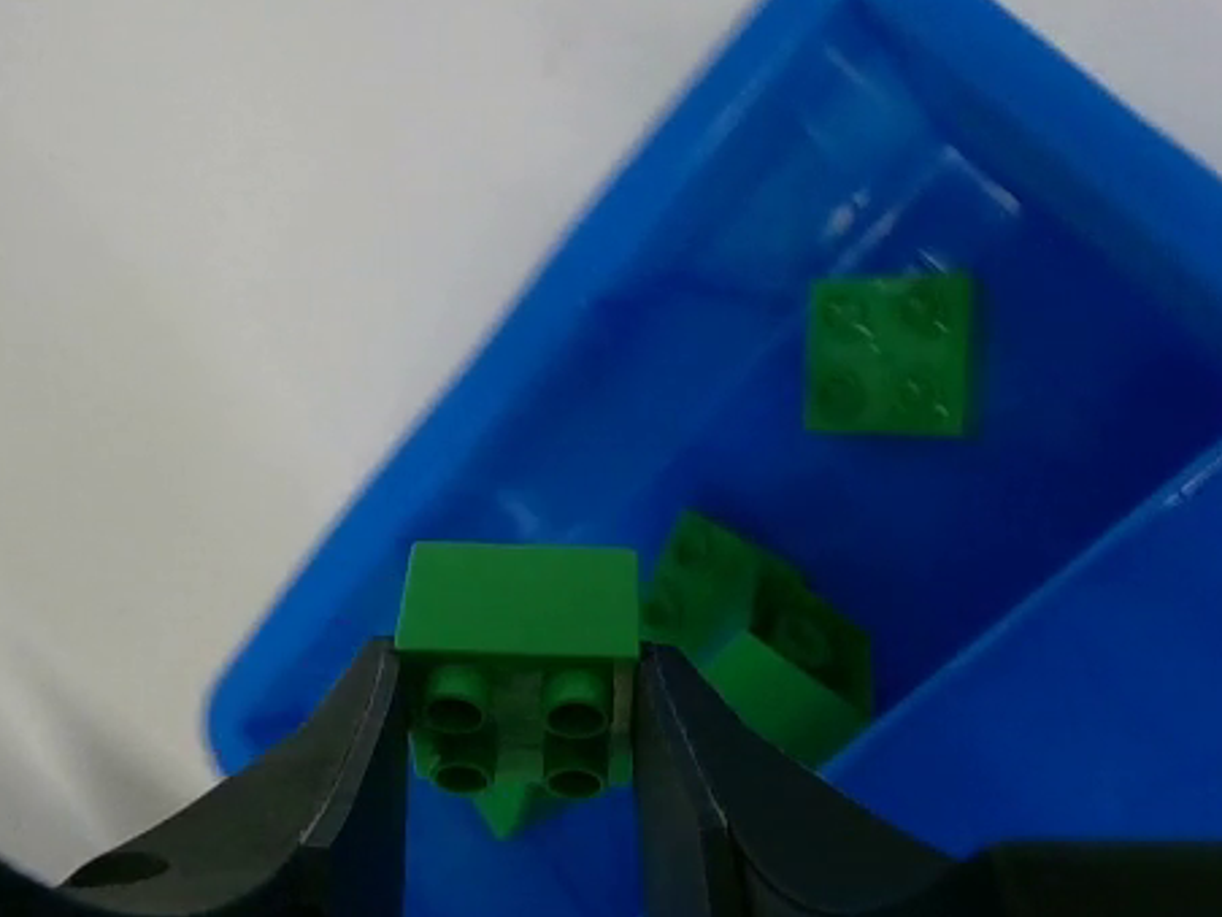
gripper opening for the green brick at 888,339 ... 3.2cm
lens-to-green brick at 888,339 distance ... 21.2cm
